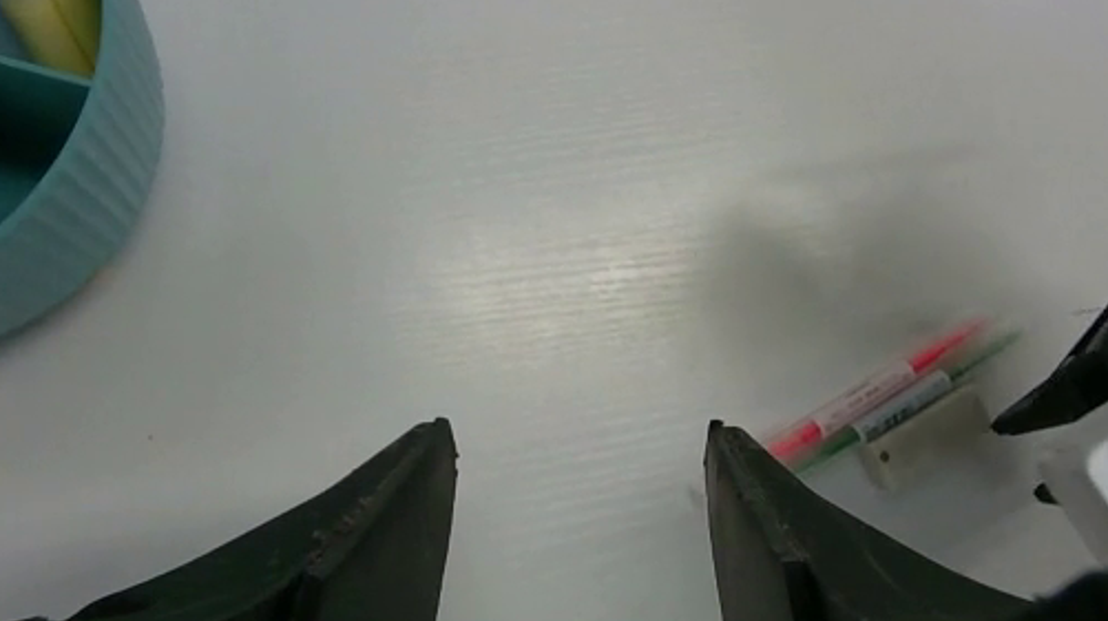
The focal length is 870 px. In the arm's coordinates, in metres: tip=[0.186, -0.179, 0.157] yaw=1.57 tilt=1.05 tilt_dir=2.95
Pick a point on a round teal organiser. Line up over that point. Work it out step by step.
Round teal organiser: pixel (29, 160)
Going straight down, the gripper lands at: (450, 456)
Gap right in the picture ≈ -0.124 m
Gap up in the picture ≈ 0.083 m
Picture right, in the arm's axes = (cos(yaw), sin(yaw)) = (cos(1.57), sin(1.57)) = (0.001, 1.000)
Picture up, in the arm's axes = (-sin(yaw), cos(yaw)) = (-1.000, 0.001)
Move = gap right × picture right + gap up × picture up = -0.124 × (0.001, 1.000) + 0.083 × (-1.000, 0.001) = (-0.083, -0.124) m
Target = tip + move = (0.186, -0.179) + (-0.083, -0.124) = (0.103, -0.303) m
Length of the move = √((-0.083)² + (-0.124)²) = 0.149 m
Lined up already (within 0.02 m)? 0.149 ≥ 0.02, so no
